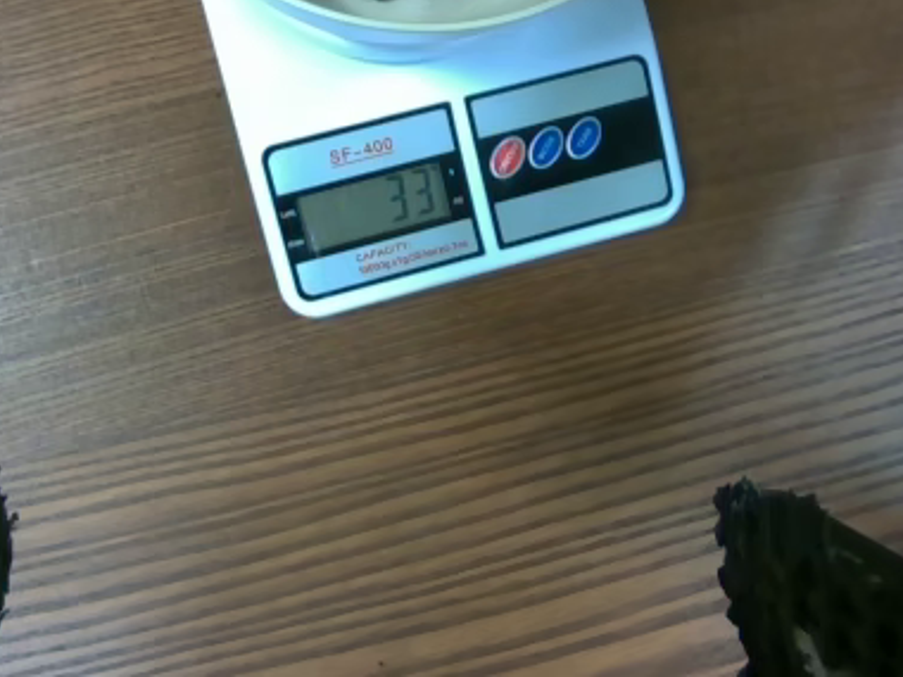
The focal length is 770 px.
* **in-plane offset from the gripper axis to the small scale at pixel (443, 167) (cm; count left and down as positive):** (-2.1, 2.1)
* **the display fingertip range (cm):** 18.3
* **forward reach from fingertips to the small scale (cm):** 18.6
